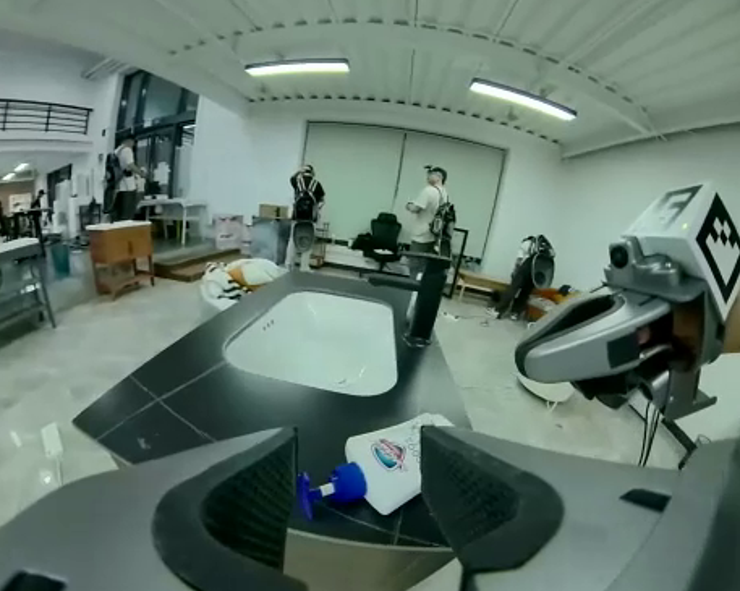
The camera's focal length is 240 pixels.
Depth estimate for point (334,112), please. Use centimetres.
382 cm
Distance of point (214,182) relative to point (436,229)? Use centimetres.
403 cm
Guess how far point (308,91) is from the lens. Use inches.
137 in
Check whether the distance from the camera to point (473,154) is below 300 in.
Yes
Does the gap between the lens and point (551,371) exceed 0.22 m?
No
